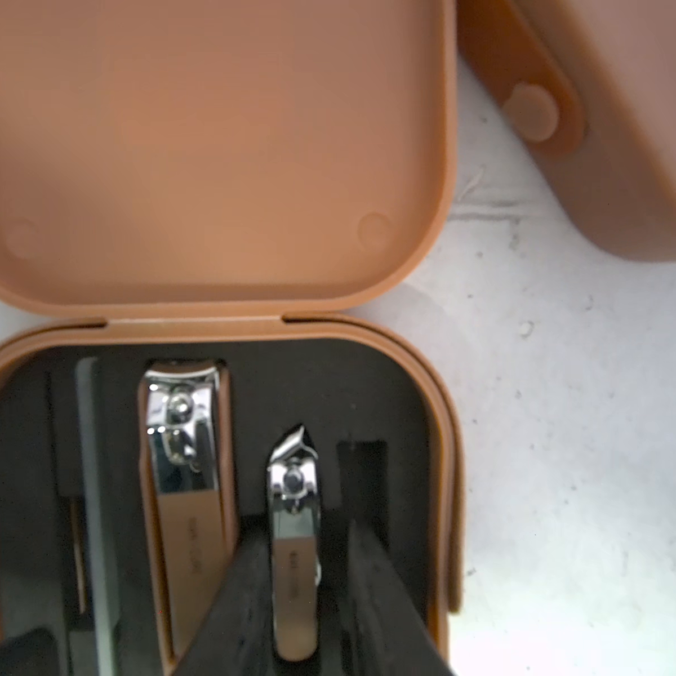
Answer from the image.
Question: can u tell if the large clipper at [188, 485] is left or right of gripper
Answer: Should be left.

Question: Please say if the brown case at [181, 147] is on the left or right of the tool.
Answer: Left for the brown case at [181, 147].

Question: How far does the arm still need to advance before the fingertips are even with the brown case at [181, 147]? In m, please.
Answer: I'd say 0.030 m.

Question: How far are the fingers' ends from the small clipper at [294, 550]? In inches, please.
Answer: Something like 0.4 in.

